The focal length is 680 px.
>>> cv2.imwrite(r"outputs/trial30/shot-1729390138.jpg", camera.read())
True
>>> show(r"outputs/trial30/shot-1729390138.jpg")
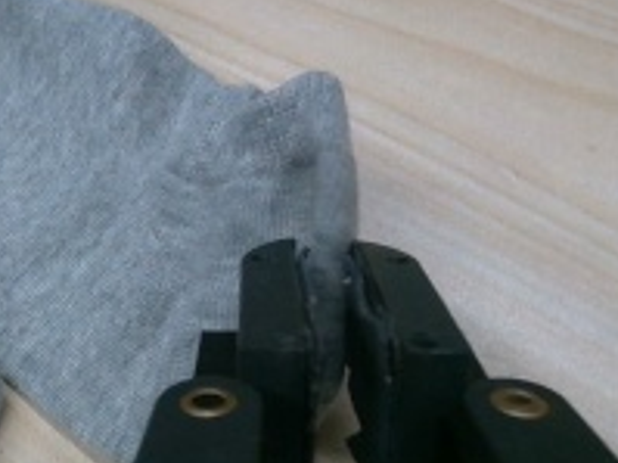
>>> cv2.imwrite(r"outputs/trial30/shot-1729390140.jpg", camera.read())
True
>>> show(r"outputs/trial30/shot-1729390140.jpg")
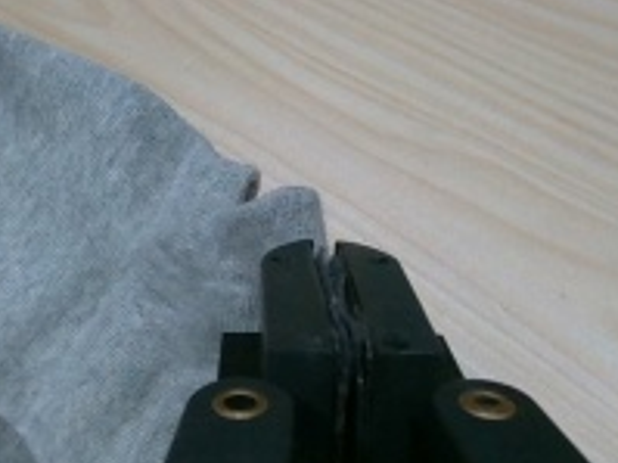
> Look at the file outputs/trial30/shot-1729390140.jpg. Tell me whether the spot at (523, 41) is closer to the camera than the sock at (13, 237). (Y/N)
N.
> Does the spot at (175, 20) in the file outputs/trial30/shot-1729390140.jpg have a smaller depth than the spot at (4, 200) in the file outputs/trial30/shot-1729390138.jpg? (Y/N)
N.
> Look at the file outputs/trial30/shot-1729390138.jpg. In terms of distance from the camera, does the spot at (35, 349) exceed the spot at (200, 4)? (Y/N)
N.
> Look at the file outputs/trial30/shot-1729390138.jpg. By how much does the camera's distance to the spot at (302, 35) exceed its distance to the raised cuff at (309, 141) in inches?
2.2 inches.
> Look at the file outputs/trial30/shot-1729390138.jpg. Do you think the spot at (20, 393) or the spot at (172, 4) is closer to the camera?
The spot at (20, 393).
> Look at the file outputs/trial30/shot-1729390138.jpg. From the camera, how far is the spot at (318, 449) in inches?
4.5 inches.
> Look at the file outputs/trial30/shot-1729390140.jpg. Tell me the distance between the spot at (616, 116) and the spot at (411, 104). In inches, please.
2.5 inches.
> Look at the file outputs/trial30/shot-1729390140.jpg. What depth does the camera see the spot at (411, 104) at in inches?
8.9 inches.
